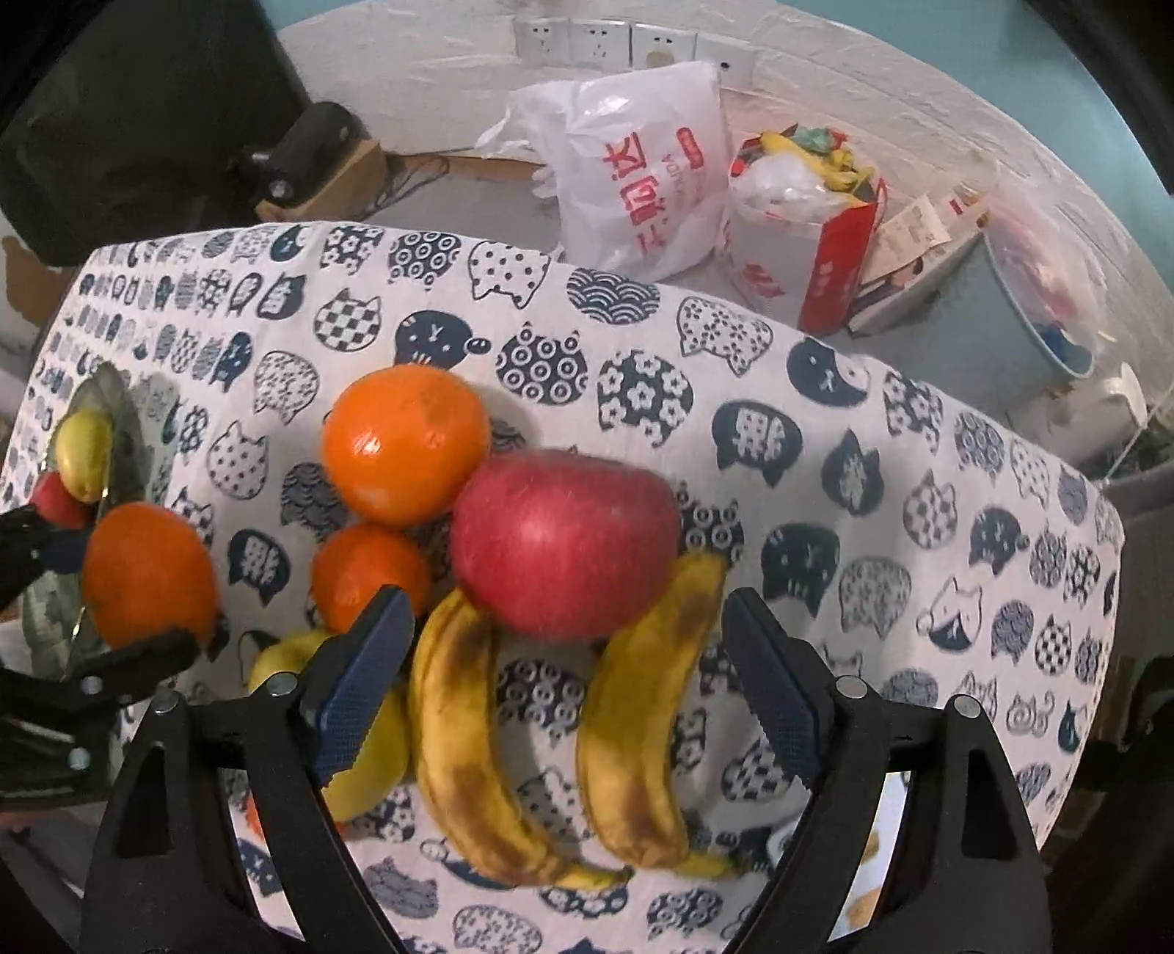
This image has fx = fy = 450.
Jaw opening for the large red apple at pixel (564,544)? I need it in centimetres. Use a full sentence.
The physical width of the large red apple at pixel (564,544) comes out to 6.9 centimeters.
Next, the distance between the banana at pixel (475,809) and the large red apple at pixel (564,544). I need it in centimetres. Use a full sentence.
Measured point to point, the banana at pixel (475,809) and the large red apple at pixel (564,544) are 11.1 centimeters apart.
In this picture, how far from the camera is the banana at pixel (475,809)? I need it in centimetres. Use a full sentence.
The depth of the banana at pixel (475,809) is 13.1 centimeters.
